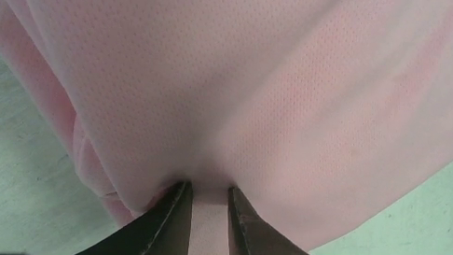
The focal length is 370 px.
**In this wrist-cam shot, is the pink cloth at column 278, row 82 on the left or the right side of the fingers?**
Easy: right.

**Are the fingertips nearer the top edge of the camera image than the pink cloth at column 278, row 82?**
No.

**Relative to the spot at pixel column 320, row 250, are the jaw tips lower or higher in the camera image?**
The jaw tips are higher in the camera image.

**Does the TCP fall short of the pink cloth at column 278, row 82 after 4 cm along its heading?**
no

